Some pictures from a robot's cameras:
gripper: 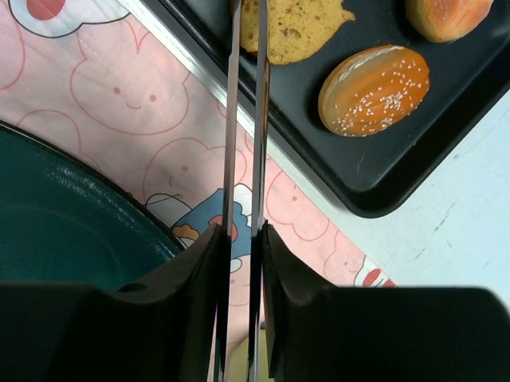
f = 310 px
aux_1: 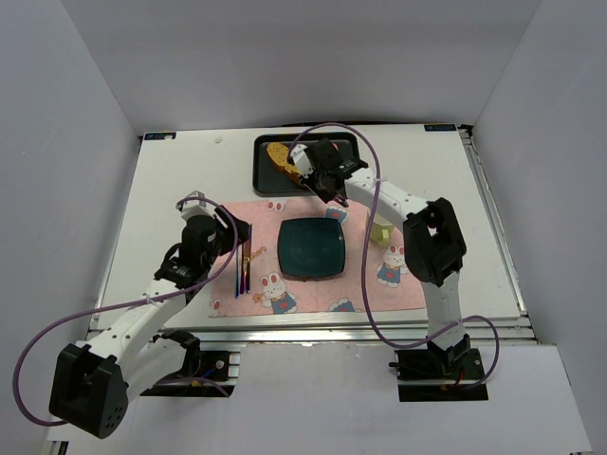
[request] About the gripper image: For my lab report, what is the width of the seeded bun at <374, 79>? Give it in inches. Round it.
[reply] 2 inches
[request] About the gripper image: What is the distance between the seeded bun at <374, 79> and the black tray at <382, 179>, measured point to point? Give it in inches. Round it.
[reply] 4 inches
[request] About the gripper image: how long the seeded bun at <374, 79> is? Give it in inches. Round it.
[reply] 3 inches
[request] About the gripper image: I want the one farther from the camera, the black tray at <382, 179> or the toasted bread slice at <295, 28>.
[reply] the black tray
